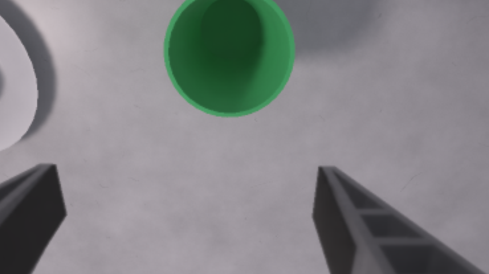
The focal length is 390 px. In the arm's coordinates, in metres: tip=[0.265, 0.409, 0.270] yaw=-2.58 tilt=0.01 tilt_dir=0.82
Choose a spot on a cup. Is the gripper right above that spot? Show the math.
Cup: pixel (229, 50)
Where the gripper would land: (218, 38)
Error right in the picture ~ 0.009 m
Error up in the picture ~ -0.009 m
Picture right, in the arm's axes = (cos(yaw), sin(yaw)) = (cos(-2.58), sin(-2.58)) = (-0.846, -0.533)
Picture up, in the arm's axes = (-sin(yaw), cos(yaw)) = (0.533, -0.846)
Move = error right * picture right + error up * picture up = 0.009 * (-0.846, -0.533) + (-0.009) * (0.533, -0.846) = (-0.012, 0.003) m
Goal = tip + move = (0.265, 0.409) + (-0.012, 0.003) = (0.253, 0.412) m
Distance to move = sqrt((-0.012)**2 + 0.003**2) = 0.012 m
Lined up (within 0.02 m)? 0.012 < 0.02, so yes
